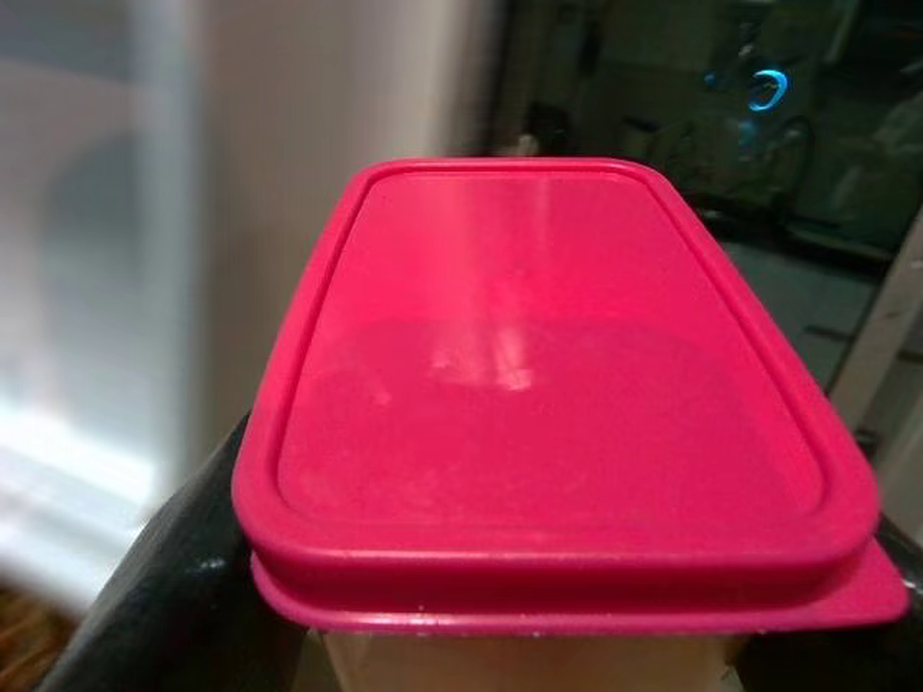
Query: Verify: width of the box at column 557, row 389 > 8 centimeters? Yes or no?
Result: no
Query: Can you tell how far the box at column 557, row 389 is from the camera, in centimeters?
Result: 6.3 centimeters
